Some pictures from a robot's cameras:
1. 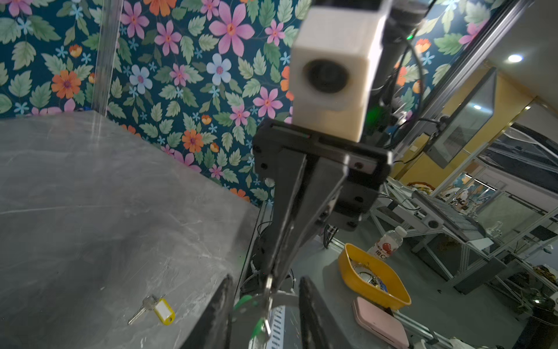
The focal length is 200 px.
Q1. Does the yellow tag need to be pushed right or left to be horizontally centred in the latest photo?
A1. Right.

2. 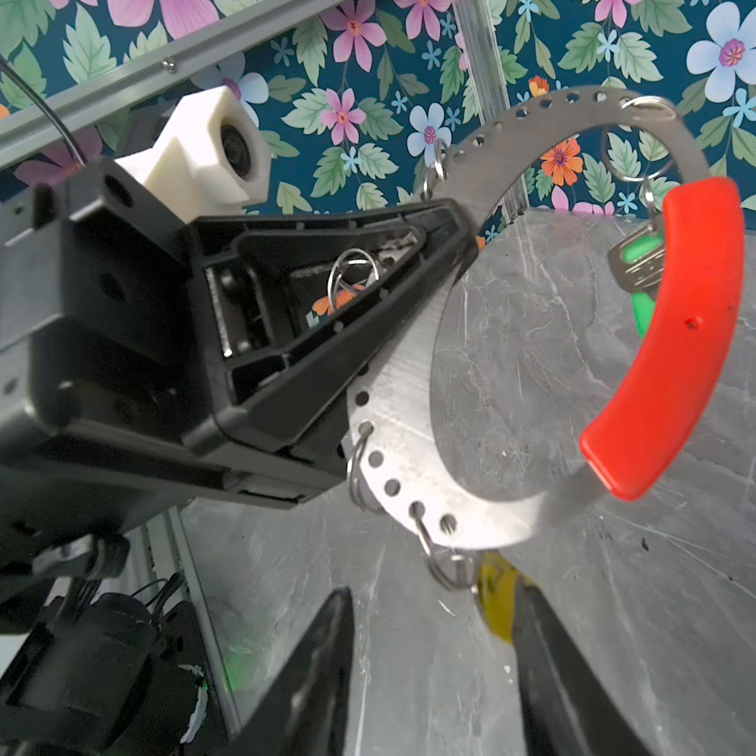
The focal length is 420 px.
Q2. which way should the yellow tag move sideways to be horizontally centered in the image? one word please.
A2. Left.

